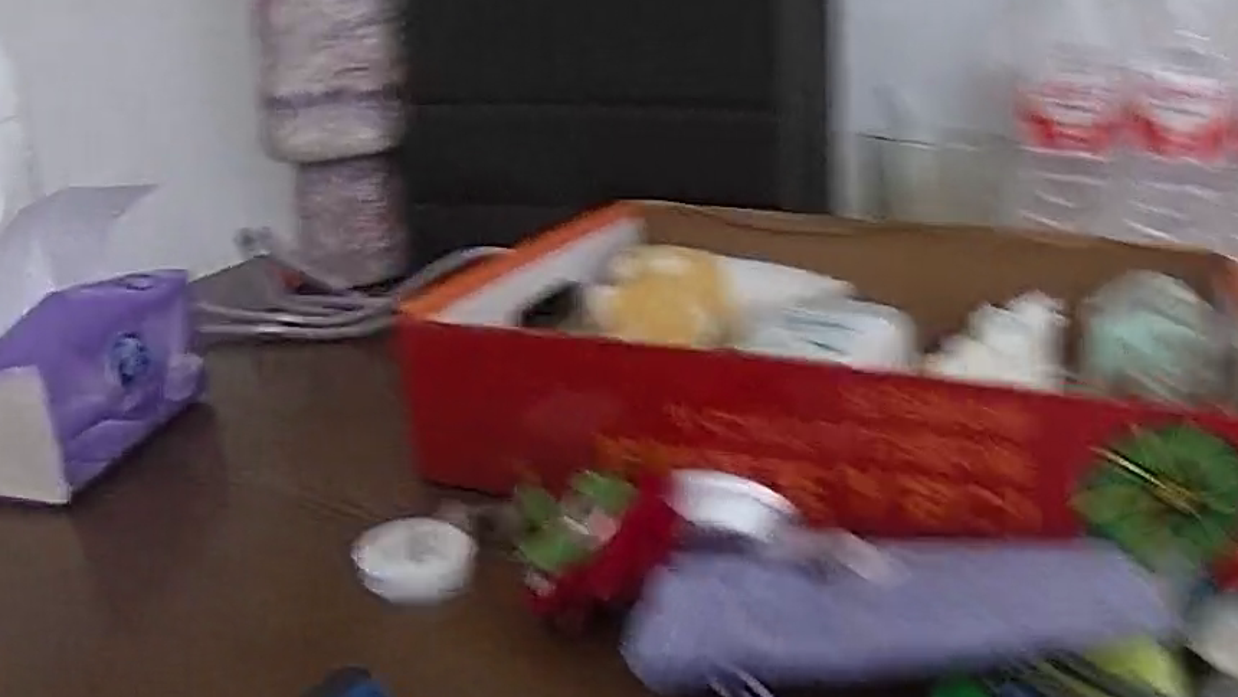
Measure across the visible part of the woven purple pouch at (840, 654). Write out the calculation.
Real span ≈ 12.6 cm
Edges: (628, 664), (1115, 642)
Apparent span = √((1115 - 628)² + (664 - 642)²) = 487 px
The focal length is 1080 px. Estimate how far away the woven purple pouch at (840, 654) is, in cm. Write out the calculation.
Depth = focal length × real span / apparent span = 1080 × 12.6 / 487 = 27.9 cm
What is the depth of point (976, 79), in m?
0.612
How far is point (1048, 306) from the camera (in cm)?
49.5
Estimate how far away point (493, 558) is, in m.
0.371
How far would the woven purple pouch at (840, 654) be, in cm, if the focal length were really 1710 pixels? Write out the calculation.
Depth = focal length × real span / apparent span = 1710 × 12.6 / 487 = 44.2 cm
